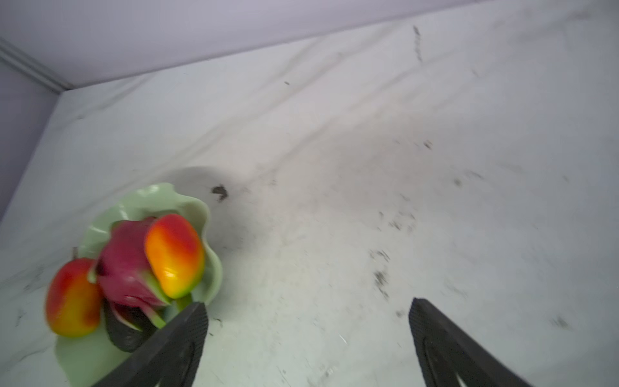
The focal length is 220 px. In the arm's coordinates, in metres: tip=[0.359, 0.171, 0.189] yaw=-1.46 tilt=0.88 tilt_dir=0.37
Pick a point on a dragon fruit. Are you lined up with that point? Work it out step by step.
Dragon fruit: pixel (130, 285)
Where the gripper would land if lowered straight down: (347, 291)
Gap right in the picture ≈ -0.219 m
Gap up in the picture ≈ 0.007 m
Picture right, in the arm's axes = (cos(yaw), sin(yaw)) = (cos(-1.46), sin(-1.46)) = (0.111, -0.994)
Picture up, in the arm's axes = (-sin(yaw), cos(yaw)) = (0.994, 0.111)
Move = gap right × picture right + gap up × picture up = -0.219 × (0.111, -0.994) + 0.007 × (0.994, 0.111) = (-0.017, 0.218) m
Target = tip + move = (0.359, 0.171) + (-0.017, 0.218) = (0.342, 0.389) m
Distance to move = √((-0.017)² + 0.218²) = 0.219 m
Lined up (within 0.02 m)? 0.219 ≥ 0.02, so no
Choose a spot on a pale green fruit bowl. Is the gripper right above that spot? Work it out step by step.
Pale green fruit bowl: pixel (89, 356)
Where the gripper would land if lowered straight down: (347, 291)
Gap right in the picture ≈ -0.297 m
Gap up in the picture ≈ -0.067 m
Picture right, in the arm's axes = (cos(yaw), sin(yaw)) = (cos(-1.46), sin(-1.46)) = (0.111, -0.994)
Picture up, in the arm's axes = (-sin(yaw), cos(yaw)) = (0.994, 0.111)
Move = gap right × picture right + gap up × picture up = -0.297 × (0.111, -0.994) + (-0.067) × (0.994, 0.111) = (-0.100, 0.288) m
Target = tip + move = (0.359, 0.171) + (-0.100, 0.288) = (0.259, 0.459) m
Distance to move = √((-0.100)² + 0.288²) = 0.305 m
Lined up (within 0.02 m)? 0.305 ≥ 0.02, so no
